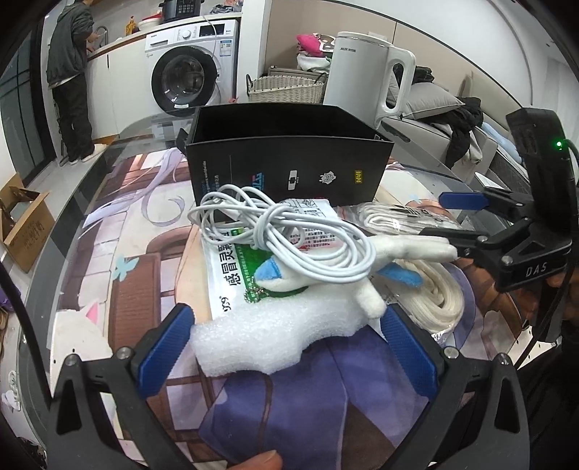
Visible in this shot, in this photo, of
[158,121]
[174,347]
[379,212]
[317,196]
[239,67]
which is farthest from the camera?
[239,67]

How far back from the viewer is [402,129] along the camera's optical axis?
1095 mm

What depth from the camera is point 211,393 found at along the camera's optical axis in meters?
0.10

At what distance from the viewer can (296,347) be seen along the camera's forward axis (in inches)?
3.80

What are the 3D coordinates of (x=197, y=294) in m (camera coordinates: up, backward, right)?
(-0.036, -0.137, -0.061)

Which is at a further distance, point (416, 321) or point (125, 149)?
point (125, 149)

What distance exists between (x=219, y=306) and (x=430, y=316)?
0.447ft

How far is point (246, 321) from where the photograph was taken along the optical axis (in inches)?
3.83

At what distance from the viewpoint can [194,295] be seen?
137 millimetres

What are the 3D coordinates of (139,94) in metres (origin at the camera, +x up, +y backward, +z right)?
(1.041, -1.052, -1.061)

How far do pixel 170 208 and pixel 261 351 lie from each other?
0.16 metres

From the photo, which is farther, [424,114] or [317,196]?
[424,114]

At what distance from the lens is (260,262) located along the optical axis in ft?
0.49

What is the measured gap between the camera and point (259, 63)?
104.9 cm

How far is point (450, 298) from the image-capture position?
12.8 cm

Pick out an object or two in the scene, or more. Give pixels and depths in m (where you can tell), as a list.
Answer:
- open black box (286, 159): 0.160 m
- coiled white cable (275, 231)
- white kettle (366, 72): 0.340 m
- cream rope coil (434, 293)
- washing machine (192, 65): 0.931 m
- person (72, 72)

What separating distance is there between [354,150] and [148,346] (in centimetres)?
19.1

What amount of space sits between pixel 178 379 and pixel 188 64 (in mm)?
1509
